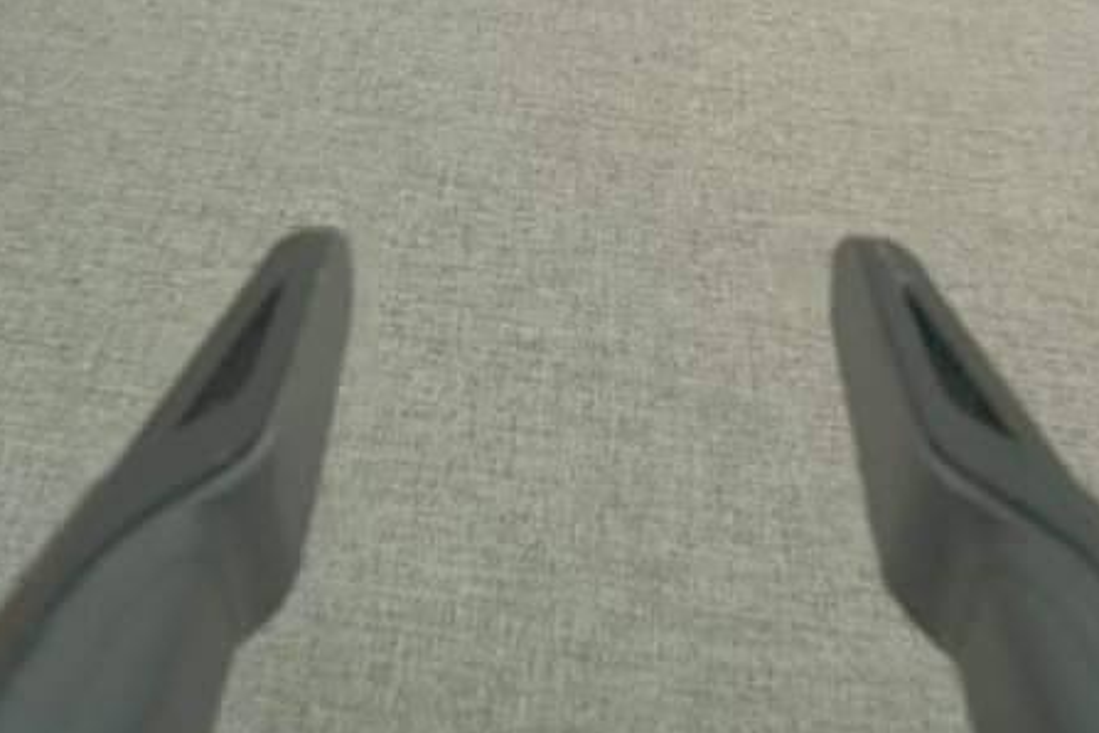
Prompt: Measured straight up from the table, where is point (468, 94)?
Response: 0 millimeters.

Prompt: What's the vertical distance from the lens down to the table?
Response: 162 millimeters.

